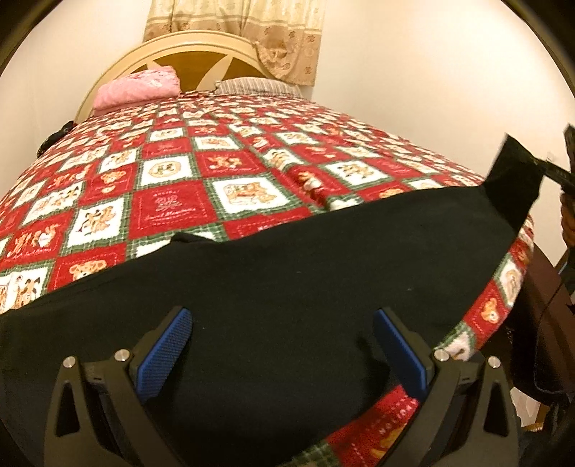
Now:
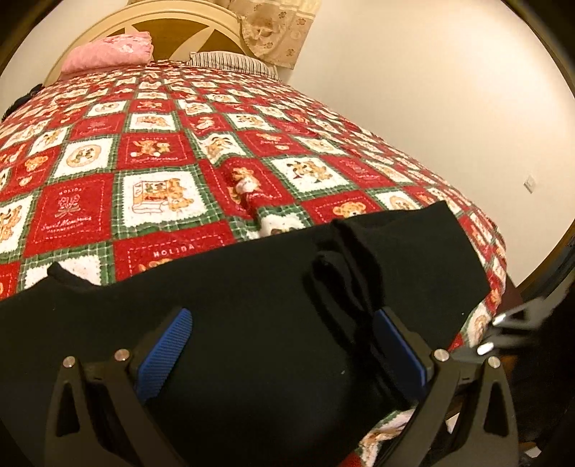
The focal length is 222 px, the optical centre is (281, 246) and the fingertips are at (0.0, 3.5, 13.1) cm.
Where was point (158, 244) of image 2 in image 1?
[260, 222]
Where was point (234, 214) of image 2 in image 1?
[310, 202]
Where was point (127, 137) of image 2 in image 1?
[200, 154]
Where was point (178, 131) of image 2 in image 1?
[241, 149]
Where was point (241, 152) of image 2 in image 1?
[300, 162]
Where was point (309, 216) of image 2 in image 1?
[364, 200]
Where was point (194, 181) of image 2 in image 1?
[271, 183]
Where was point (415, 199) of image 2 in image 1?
[441, 184]
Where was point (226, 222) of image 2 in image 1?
[306, 207]
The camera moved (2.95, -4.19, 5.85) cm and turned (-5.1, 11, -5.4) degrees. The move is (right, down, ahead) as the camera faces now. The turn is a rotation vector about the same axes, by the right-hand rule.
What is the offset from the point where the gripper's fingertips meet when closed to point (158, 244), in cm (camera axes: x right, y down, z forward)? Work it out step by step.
Same point in image 1: (260, 222)
Lens distortion: too large to triangulate
Depth ≈ 13.7 cm
Right of the camera ≈ -8.5 cm
Down from the camera ≈ -0.1 cm
Offset = (right, down, depth) - fingertips = (-8.5, -0.1, 13.7) - (0.0, 3.5, 13.1) = (-8.5, -3.6, 0.6) cm
Between the fingers? no
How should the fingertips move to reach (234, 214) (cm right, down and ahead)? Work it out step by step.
Same point in image 1: (310, 202)
Lens distortion: small
Without the rotation = (310, 202) rotated by (5.1, -11, 5.4) degrees = (272, 182)
Shift in x = 272 - 234 = 38 px
Pixels from centre = 272 - 281 = -9 px
Depth = (focal length * move right - pixels from centre * move ahead) / shift = (222 * 2.95 - (-9) * 5.85) / 38 = (654.9 - (-52.65)) / 38 = 707.55 / 38 = 18.6 cm
Right of the camera = (x - centre x) * depth / focal length = (234 - 281) * 18.6 / 222 = -3.9 cm
Down from the camera = (y - centre y) * depth / focal length = (214 - 246) * 18.6 / 222 = -2.7 cm
Offset = (right, down, depth) - fingertips = (-3.9, -2.7, 18.6) - (0.0, 3.5, 13.1) = (-3.9, -6.2, 5.5) cm
Between the fingers? no
